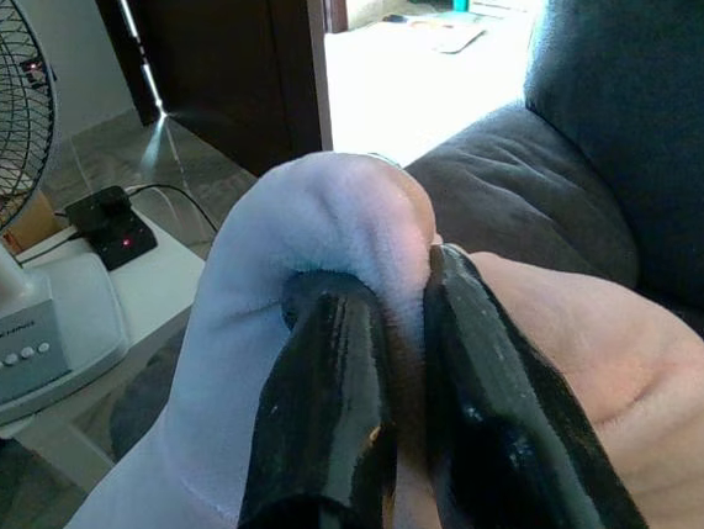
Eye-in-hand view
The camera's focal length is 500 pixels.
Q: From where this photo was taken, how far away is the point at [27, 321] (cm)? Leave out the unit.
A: 64.8
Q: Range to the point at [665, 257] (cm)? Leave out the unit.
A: 55.8
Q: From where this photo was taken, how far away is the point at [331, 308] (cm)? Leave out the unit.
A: 7.3
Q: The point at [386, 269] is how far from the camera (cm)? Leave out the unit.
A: 8.3
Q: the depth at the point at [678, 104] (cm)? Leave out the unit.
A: 50.3
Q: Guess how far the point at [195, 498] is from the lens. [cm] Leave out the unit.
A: 11.6
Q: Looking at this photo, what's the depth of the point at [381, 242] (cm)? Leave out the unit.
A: 8.5
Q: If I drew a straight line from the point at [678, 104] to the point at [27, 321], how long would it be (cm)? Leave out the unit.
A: 80.4
